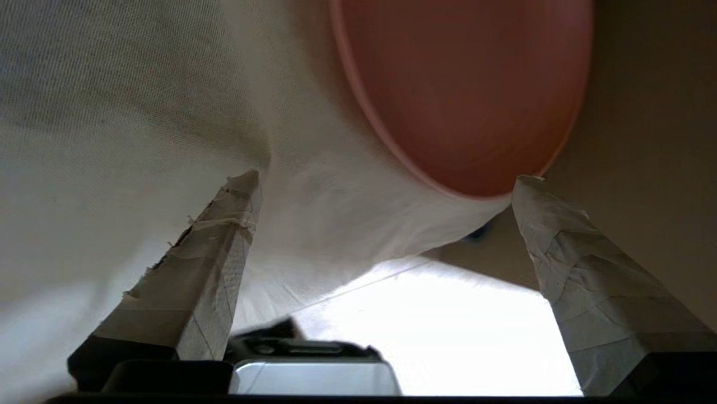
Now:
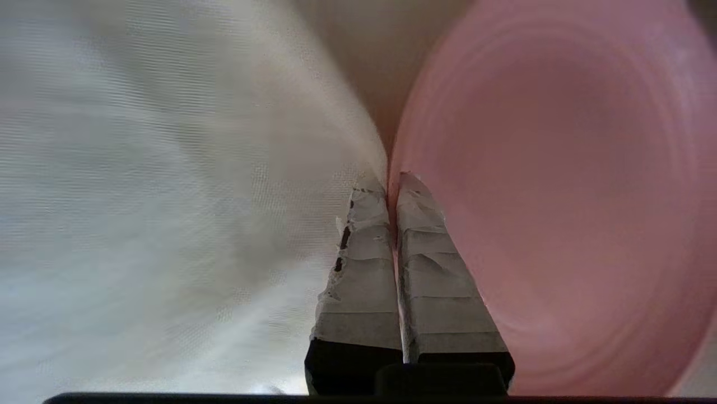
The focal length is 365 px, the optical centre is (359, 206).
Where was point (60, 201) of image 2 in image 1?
out of view
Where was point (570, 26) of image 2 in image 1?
out of view
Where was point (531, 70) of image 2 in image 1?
out of view
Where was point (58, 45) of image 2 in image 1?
out of view
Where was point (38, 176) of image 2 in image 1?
out of view
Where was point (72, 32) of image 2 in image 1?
out of view
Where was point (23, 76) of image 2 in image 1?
out of view
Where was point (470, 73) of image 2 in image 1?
out of view
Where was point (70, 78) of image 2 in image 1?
out of view
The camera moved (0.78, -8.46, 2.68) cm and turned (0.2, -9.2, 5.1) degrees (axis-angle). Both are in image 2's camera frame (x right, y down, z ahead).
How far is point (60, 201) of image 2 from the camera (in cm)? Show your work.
Match in image 1: out of view, so can't triangulate
Depth by eye ≈ 10.1 cm
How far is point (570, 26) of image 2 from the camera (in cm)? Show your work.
Match in image 1: out of view, so can't triangulate
Depth by eye ≈ 16.0 cm
